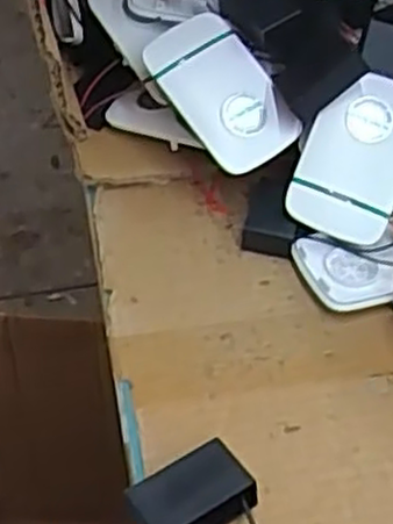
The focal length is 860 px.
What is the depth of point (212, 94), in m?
0.493
